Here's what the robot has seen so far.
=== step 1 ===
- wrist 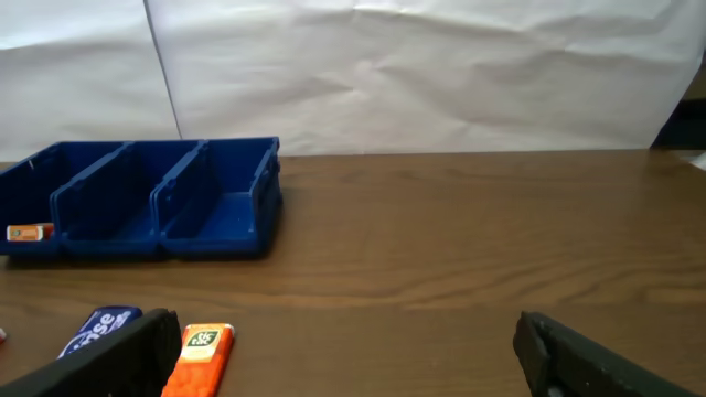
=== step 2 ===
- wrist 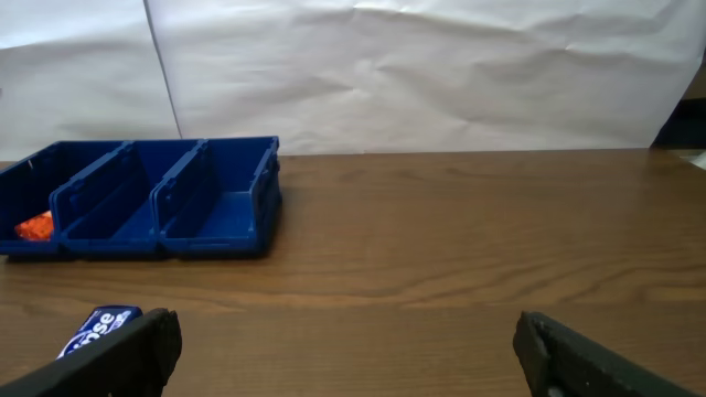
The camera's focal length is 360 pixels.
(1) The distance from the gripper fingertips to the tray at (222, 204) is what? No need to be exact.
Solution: Close to 42 centimetres.
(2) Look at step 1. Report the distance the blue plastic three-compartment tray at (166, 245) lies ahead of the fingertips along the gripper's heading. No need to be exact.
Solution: Around 23 centimetres forward.
